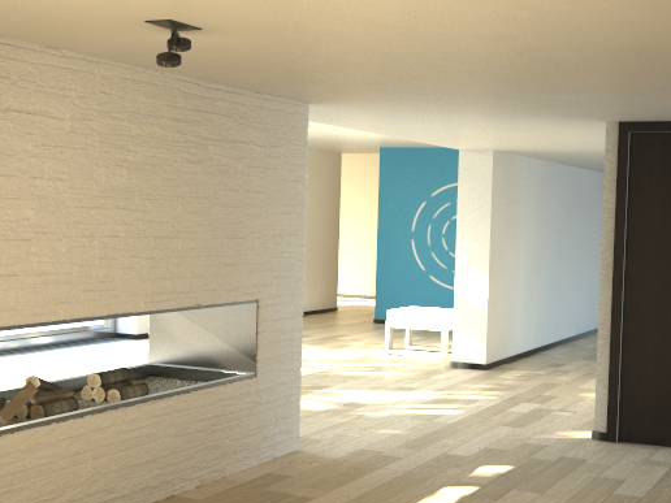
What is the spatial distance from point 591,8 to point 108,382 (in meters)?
3.13

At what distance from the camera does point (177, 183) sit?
5.31 m

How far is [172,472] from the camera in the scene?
17.6 ft

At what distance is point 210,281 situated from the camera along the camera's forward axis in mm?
5602

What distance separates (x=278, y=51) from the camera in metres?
4.41

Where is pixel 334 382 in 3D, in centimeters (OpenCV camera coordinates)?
(0, 105, 920)

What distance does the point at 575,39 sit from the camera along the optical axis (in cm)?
390

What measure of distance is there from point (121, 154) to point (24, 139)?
61 centimetres

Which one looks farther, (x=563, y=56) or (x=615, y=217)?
(x=615, y=217)

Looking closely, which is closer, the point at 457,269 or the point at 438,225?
the point at 457,269

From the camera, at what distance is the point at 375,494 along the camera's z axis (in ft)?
18.1

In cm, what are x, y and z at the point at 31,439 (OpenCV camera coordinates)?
(-118, 73, 447)

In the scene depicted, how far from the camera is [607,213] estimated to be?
7.02 m

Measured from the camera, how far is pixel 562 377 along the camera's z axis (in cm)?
989

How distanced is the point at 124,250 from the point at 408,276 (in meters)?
9.44

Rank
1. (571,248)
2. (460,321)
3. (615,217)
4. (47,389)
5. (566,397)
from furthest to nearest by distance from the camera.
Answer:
(571,248)
(460,321)
(566,397)
(615,217)
(47,389)

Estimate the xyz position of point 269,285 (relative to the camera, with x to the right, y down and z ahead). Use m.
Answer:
(-0.35, 0.18, 6.15)

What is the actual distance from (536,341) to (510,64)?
7399mm

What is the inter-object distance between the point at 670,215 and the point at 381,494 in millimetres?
2632

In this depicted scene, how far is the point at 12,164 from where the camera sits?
170 inches

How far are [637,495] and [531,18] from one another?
2.99 m

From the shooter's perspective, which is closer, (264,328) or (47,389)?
(47,389)

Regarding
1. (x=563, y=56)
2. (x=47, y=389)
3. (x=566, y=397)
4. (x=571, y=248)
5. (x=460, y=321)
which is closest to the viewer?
(x=563, y=56)
